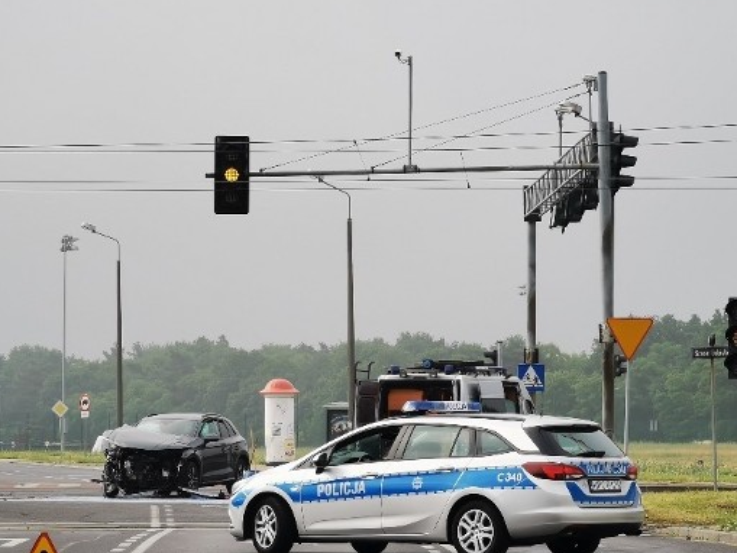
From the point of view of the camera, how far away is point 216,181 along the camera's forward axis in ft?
119

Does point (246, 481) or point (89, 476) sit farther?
point (89, 476)

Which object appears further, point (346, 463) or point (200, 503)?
point (200, 503)

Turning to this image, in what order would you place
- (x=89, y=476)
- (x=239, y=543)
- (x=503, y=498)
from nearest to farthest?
1. (x=503, y=498)
2. (x=239, y=543)
3. (x=89, y=476)

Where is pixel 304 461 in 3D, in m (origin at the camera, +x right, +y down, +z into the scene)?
(-0.72, 2.08, 23.43)

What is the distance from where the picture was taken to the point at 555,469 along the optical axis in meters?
21.6

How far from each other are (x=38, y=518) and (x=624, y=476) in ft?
48.9

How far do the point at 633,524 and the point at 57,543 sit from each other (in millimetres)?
7899

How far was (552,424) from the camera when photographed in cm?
2214

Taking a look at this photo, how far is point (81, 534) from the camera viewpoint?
93.8 ft

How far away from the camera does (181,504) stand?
134 ft

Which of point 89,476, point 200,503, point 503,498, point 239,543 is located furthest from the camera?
point 89,476

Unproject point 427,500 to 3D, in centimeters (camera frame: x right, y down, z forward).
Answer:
(63, 238, 2216)

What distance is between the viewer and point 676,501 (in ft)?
119

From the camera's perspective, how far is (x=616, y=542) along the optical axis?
89.5 ft

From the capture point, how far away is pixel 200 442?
4233 cm

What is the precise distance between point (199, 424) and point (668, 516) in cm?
1381

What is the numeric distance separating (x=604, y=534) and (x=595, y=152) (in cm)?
1696

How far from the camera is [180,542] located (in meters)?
26.5

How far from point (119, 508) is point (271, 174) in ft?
22.3

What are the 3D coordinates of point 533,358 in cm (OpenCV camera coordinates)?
(392, 194, 4948)

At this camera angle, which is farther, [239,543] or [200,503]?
[200,503]

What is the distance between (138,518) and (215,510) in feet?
12.4
